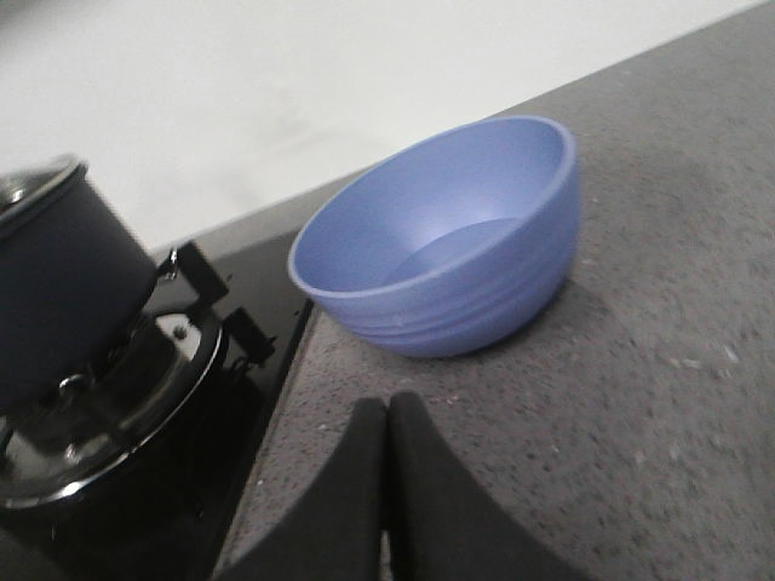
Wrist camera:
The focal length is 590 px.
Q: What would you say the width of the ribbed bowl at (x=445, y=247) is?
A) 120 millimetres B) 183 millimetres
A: A) 120 millimetres
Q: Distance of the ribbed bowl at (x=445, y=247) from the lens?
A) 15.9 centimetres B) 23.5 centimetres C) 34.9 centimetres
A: C) 34.9 centimetres
